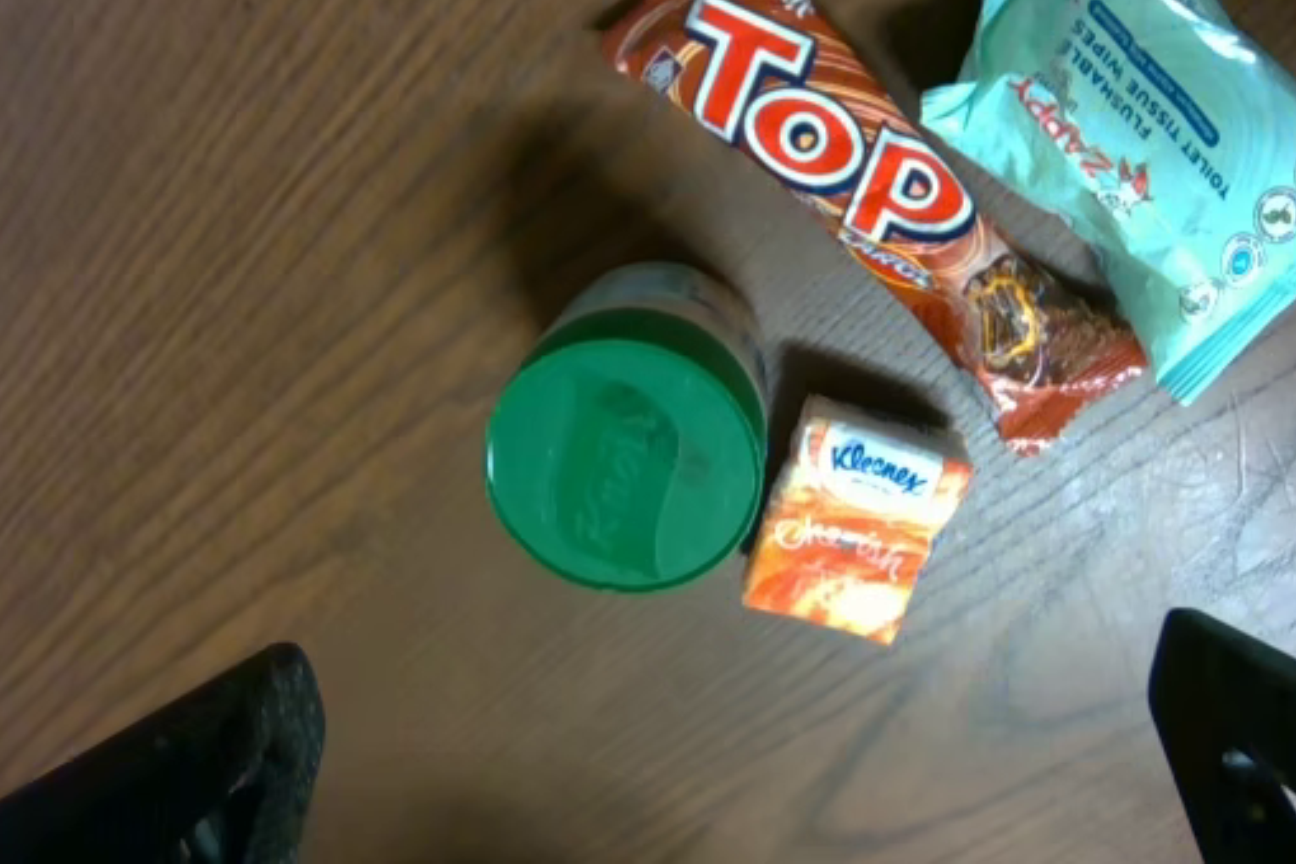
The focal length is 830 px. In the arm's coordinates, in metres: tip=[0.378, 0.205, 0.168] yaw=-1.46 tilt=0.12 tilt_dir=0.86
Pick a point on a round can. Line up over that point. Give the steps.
Round can: at (626, 428)
Spot straight below the gripper: (754, 417)
Gap right in the picture ≈ -0.028 m
Gap up in the picture ≈ -0.002 m
Picture right, in the arm's axes = (cos(yaw), sin(yaw)) = (cos(-1.46), sin(-1.46)) = (0.111, -0.994)
Picture up, in the arm's axes = (-sin(yaw), cos(yaw)) = (0.994, 0.111)
Move = gap right × picture right + gap up × picture up = -0.028 × (0.111, -0.994) + (-0.002) × (0.994, 0.111) = (-0.005, 0.028) m
Goal = tip + move = (0.378, 0.205) + (-0.005, 0.028) = (0.373, 0.233) m
Length of the move = √((-0.005)² + 0.028²) = 0.028 m
Lined up to begin with (within 0.02 m)? 0.028 ≥ 0.02, so no
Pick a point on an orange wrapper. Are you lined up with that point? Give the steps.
Orange wrapper: at (872, 481)
Spot straight below the gripper: (754, 417)
Gap right in the picture ≈ 0.033 m
Gap up in the picture ≈ -0.037 m
Picture right, in the arm's axes = (cos(yaw), sin(yaw)) = (cos(-1.46), sin(-1.46)) = (0.111, -0.994)
Picture up, in the arm's axes = (-sin(yaw), cos(yaw)) = (0.994, 0.111)
Move = gap right × picture right + gap up × picture up = 0.033 × (0.111, -0.994) + (-0.037) × (0.994, 0.111) = (-0.033, -0.037) m
Goal = tip + move = (0.378, 0.205) + (-0.033, -0.037) = (0.345, 0.168) m
Length of the move = √((-0.033)² + (-0.037)²) = 0.050 m
Lined up (within 0.02 m)? 0.050 ≥ 0.02, so no
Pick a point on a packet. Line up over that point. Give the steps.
Packet: at (1121, 105)
Spot straight below the gripper: (754, 417)
Gap right in the picture ≈ 0.085 m
Gap up in the picture ≈ 0.068 m
Picture right, in the arm's axes = (cos(yaw), sin(yaw)) = (cos(-1.46), sin(-1.46)) = (0.111, -0.994)
Picture up, in the arm's axes = (-sin(yaw), cos(yaw)) = (0.994, 0.111)
Move = gap right × picture right + gap up × picture up = 0.085 × (0.111, -0.994) + 0.068 × (0.994, 0.111) = (0.077, -0.077) m
Goal = tip + move = (0.378, 0.205) + (0.077, -0.077) = (0.455, 0.128) m
Length of the move = √(0.077² + (-0.077)²) = 0.109 m
Lined up to begin with (within 0.02 m)? 0.109 ≥ 0.02, so no
